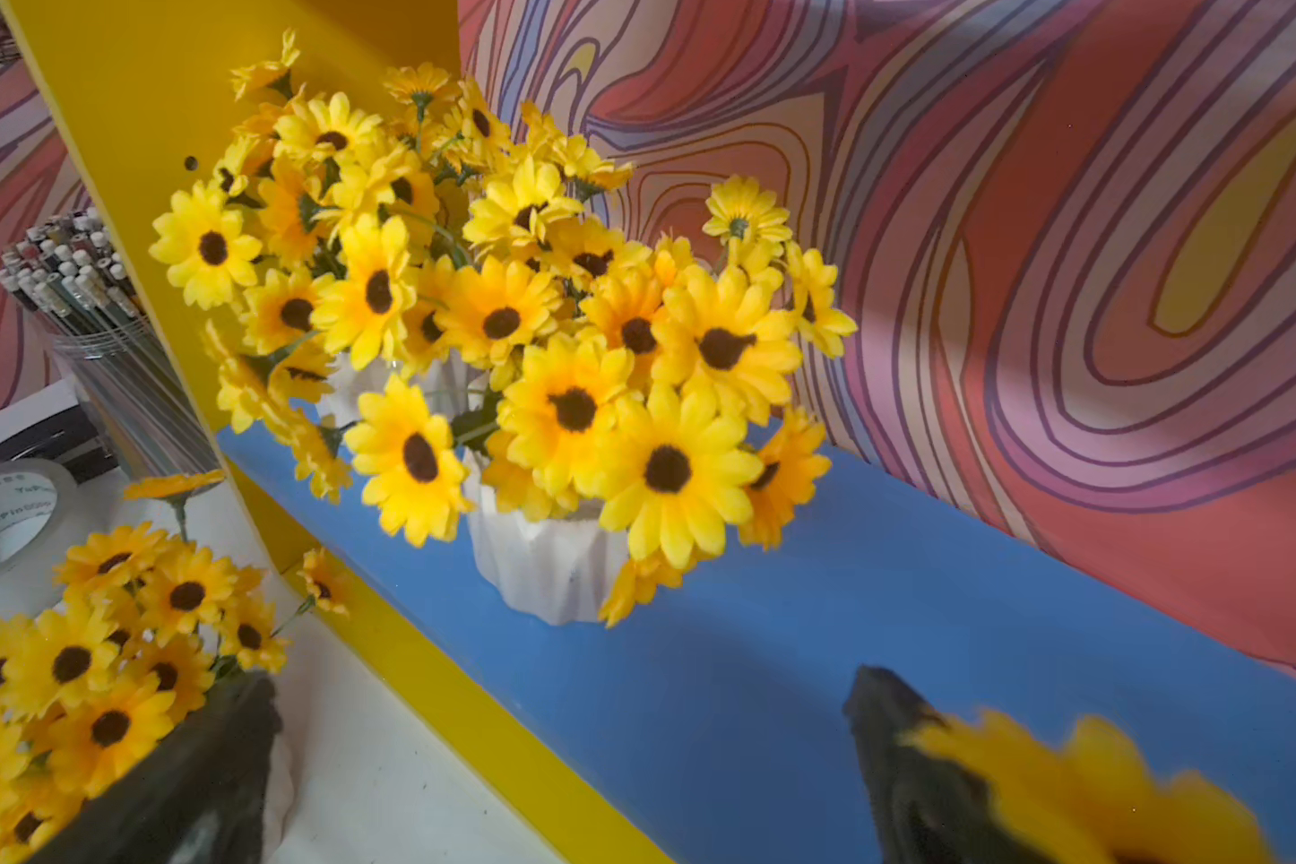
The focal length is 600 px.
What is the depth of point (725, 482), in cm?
13.8
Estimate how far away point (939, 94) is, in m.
0.390
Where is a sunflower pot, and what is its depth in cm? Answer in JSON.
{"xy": [552, 565], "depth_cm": 23.5}
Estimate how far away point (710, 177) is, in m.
0.510
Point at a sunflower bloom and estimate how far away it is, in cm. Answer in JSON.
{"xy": [683, 467], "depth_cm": 14.1}
